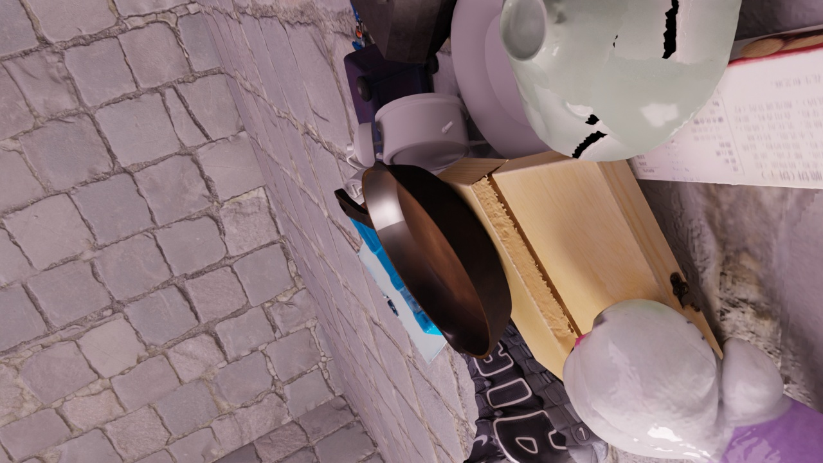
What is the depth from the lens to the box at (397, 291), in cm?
91.2
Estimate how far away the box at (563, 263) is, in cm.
53.4
